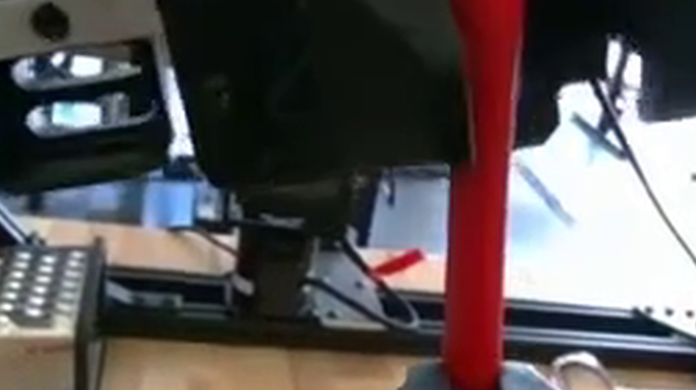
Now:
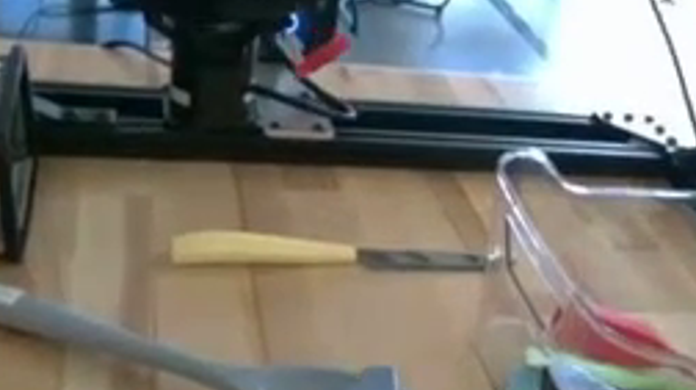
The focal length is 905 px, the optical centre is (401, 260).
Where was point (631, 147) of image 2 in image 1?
[673, 342]
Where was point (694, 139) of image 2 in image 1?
out of view
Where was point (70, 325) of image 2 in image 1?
out of view
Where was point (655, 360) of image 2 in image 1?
out of view
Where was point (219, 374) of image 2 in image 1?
out of view
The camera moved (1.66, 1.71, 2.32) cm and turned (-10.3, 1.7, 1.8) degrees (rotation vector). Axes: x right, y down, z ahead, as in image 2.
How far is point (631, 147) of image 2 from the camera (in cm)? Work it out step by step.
Match in image 1: (673, 342)
Lens distortion: small
Without the rotation = (673, 342) rotated by (10.3, -1.7, -1.8) degrees = (644, 171)
Disparity in y = 171 − 147 = 24 px
Pixels from centre = 171 − 260 = -89 px
Depth = (focal length × move down − pixels from centre × move ahead) / disparity = (905 × 1.71 − (-89) × 2.32) / 24 = (1547.55 − (-206.48)) / 24 = 1754.03 / 24 = 73.1 cm
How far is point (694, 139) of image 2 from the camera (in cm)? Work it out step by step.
Match in image 1: out of view, so can't triangulate
Depth ≈ 74.1 cm
